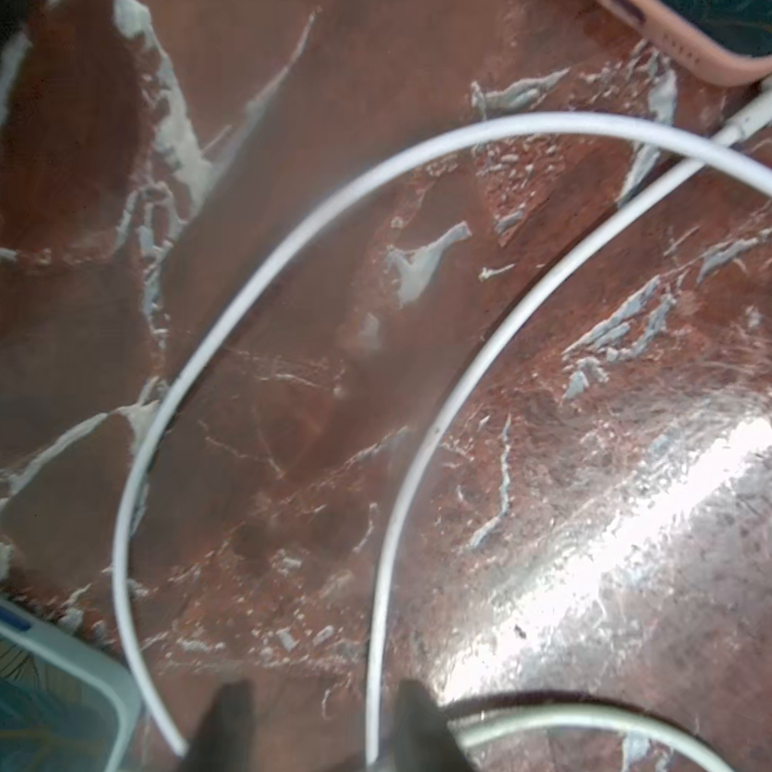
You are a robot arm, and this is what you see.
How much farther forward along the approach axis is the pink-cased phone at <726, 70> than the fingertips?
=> 2.9 inches
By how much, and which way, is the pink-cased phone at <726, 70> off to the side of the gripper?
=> right: 3.6 inches
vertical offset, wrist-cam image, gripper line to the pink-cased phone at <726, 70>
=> up: 3.9 inches
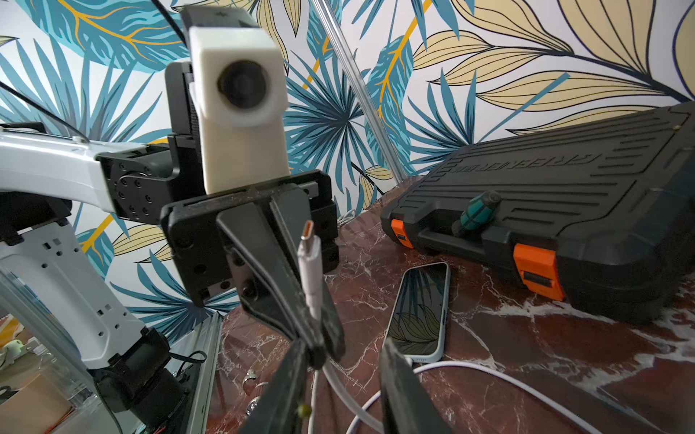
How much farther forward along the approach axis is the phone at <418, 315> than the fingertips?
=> 6.7 inches
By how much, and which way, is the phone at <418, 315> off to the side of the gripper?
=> right: 3.9 inches
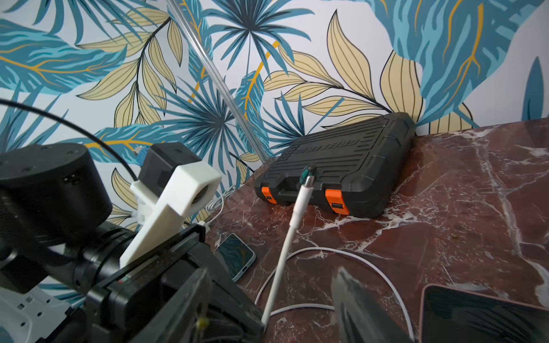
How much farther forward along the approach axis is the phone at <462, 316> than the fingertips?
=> 2.0 inches
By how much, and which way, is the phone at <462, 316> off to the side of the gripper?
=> right: 7.6 inches
